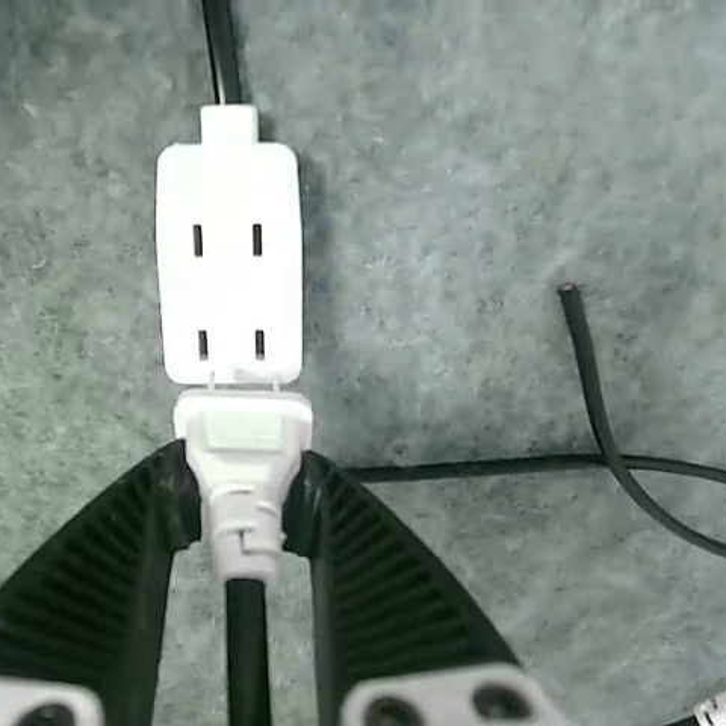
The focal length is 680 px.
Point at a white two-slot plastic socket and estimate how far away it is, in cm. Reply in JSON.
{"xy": [226, 215], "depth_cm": 13.7}
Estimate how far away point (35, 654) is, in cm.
8.1
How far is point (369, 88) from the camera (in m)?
0.14
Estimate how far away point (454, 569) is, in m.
0.20
